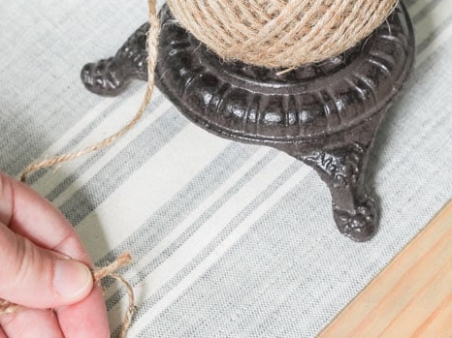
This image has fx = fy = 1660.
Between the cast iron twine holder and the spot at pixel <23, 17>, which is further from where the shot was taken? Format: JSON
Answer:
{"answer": "spot at pixel <23, 17>"}
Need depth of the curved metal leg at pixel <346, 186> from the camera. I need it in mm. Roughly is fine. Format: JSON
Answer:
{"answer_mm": 653}
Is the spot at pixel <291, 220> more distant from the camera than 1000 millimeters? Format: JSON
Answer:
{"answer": false}
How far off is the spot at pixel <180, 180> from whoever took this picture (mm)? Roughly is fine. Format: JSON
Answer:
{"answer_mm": 688}
